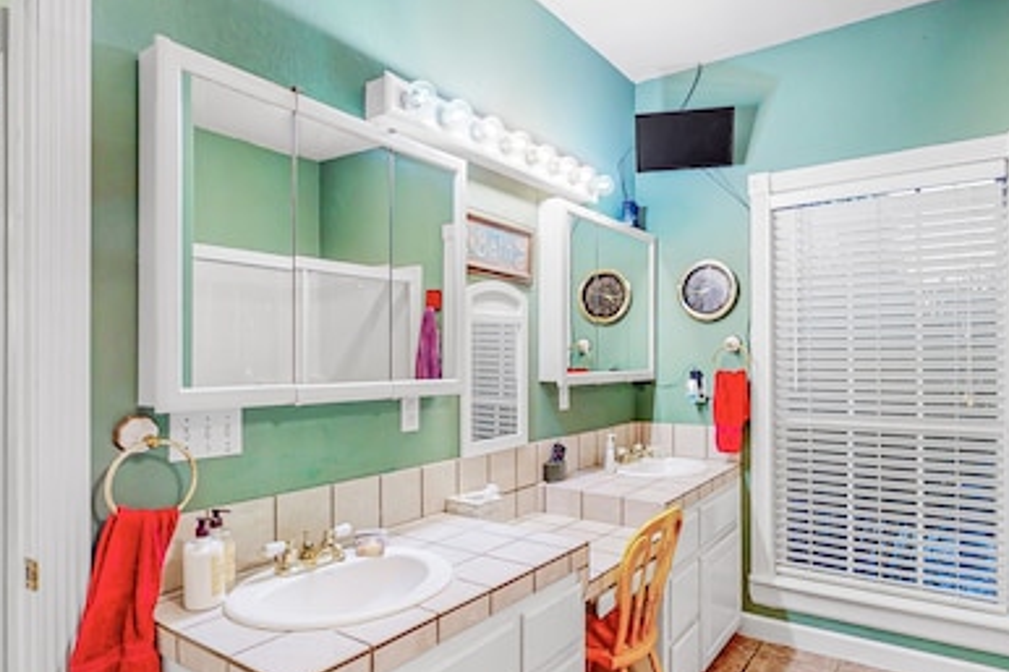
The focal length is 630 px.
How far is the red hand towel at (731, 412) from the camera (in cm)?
295.5
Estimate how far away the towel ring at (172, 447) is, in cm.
137.2
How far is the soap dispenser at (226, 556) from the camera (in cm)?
138.5
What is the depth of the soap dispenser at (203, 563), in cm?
131.2
